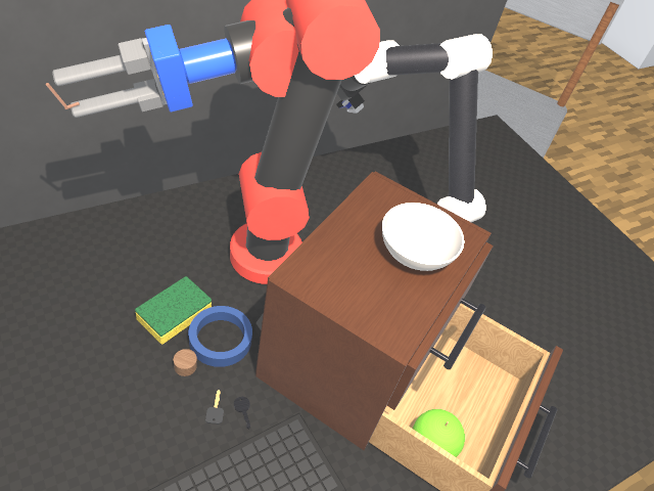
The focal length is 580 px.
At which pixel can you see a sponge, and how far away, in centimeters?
(173,309), 94.5 centimeters

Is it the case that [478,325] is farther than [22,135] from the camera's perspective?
No

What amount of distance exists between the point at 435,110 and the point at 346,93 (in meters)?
0.61

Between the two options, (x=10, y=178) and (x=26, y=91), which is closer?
(x=26, y=91)

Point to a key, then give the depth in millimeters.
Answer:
[215,412], 866 millimeters

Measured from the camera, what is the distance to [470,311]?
3.117 ft

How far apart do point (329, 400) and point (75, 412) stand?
14.40 inches

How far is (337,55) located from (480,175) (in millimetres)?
709

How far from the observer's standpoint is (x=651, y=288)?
118.8 cm

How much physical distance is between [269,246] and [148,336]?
24.6 cm

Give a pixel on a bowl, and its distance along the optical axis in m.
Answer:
[422,236], 0.828 m

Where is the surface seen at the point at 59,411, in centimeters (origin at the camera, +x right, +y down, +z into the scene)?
(-38.2, 23.8, 83.5)

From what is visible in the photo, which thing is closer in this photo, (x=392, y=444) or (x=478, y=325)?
(x=392, y=444)

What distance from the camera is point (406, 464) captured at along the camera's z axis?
2.782 feet

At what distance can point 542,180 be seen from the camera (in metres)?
1.37

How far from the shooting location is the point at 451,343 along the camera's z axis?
100.9cm

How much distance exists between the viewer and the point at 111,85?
1075 mm

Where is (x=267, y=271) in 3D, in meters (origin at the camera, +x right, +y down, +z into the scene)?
(-0.104, 0.045, 1.019)

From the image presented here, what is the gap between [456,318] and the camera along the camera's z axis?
979 mm

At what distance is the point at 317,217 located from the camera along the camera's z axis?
46.29 inches
